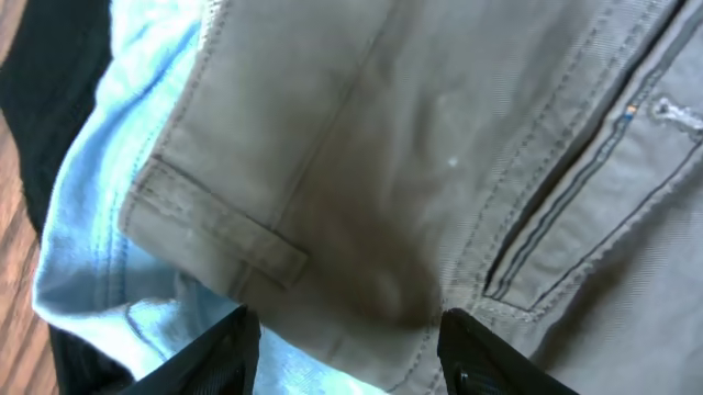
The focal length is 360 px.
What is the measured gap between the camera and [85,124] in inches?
4.07

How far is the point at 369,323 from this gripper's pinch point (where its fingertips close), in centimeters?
1.1

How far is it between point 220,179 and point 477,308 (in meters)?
0.081

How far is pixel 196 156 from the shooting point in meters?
0.094

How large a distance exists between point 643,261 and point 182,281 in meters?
0.130

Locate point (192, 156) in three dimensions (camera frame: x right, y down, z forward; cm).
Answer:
(-4.1, -1.1, 9.4)

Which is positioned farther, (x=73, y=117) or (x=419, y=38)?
(x=73, y=117)

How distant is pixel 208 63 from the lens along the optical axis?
9.2 centimetres

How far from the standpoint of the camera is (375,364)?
0.104m

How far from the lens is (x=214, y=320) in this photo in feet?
0.348

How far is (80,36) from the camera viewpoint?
10.8cm

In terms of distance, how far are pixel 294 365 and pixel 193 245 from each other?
49mm

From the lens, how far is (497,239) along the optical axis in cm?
10.0

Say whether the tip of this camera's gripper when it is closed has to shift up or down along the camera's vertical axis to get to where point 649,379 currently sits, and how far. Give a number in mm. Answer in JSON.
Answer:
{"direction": "down", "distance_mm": 18}

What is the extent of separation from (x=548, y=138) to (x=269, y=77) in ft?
0.244

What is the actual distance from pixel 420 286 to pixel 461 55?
6.4 cm

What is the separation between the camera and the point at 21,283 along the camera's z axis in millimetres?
138

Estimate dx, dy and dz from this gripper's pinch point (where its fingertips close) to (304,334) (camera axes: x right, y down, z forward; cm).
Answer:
(-1.2, 0.5, 0.7)

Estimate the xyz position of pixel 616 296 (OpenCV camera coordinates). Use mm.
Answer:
(75, 28, 99)

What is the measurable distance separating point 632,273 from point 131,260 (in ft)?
0.476

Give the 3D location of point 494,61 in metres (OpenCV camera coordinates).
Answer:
(0.037, -0.034, 0.090)

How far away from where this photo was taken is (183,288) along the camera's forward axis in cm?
10.4

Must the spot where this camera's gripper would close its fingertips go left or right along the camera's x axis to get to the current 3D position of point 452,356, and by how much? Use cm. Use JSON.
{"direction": "right", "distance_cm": 2.5}
